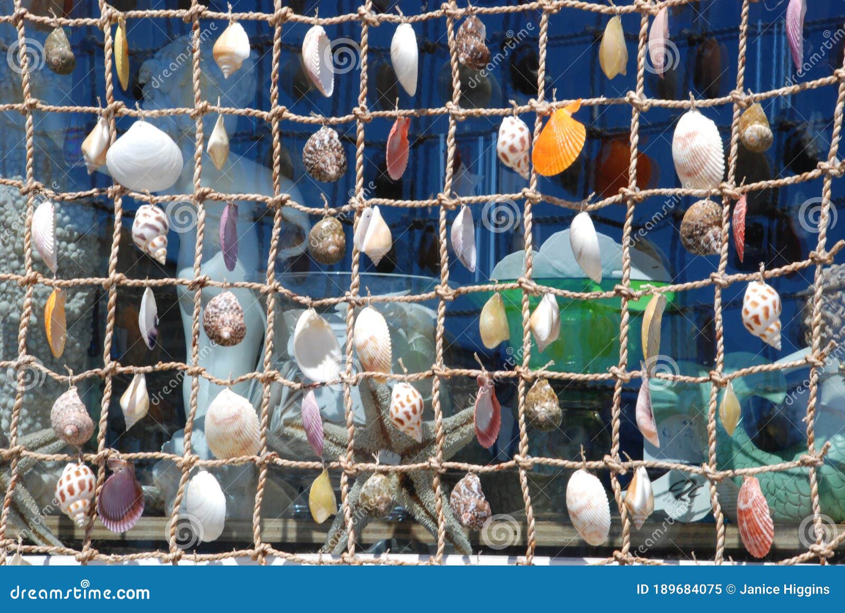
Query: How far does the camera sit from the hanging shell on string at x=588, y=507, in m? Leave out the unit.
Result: 0.898
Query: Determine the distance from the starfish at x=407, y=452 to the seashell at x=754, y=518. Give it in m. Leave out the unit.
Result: 0.224
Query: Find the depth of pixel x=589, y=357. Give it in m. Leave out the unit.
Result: 0.965
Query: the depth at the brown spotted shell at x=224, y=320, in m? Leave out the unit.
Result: 0.920
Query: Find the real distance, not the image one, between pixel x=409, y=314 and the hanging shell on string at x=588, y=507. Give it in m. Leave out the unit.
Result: 0.184
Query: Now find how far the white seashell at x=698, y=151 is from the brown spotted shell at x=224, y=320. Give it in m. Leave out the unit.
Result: 0.315
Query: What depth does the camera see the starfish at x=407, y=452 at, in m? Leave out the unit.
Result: 0.951
